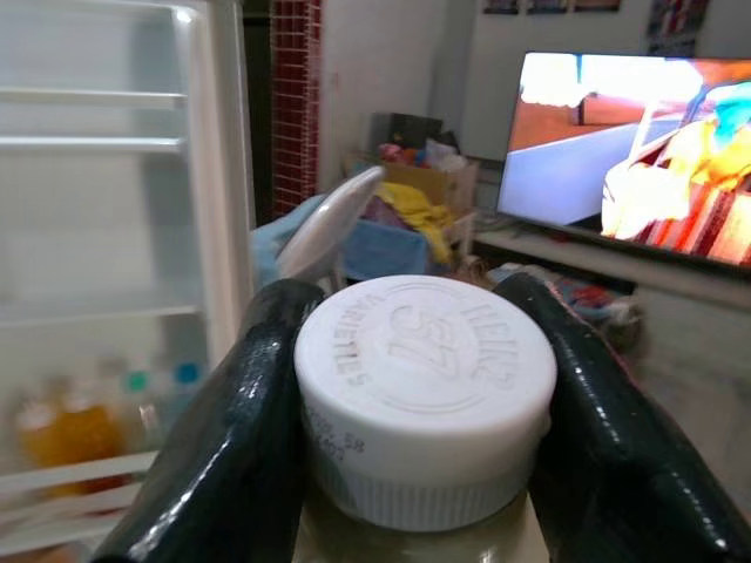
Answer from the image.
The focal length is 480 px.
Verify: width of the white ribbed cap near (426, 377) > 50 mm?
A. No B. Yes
A
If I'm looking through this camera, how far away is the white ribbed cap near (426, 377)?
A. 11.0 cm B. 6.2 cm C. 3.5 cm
B
